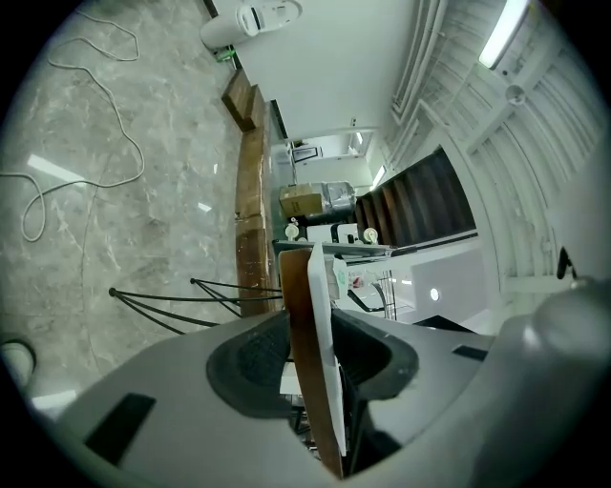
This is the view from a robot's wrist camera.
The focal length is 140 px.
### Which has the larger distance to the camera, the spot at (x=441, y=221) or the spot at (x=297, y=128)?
the spot at (x=297, y=128)

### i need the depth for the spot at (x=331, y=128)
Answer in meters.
2.48 meters

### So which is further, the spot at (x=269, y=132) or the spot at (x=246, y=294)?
the spot at (x=269, y=132)

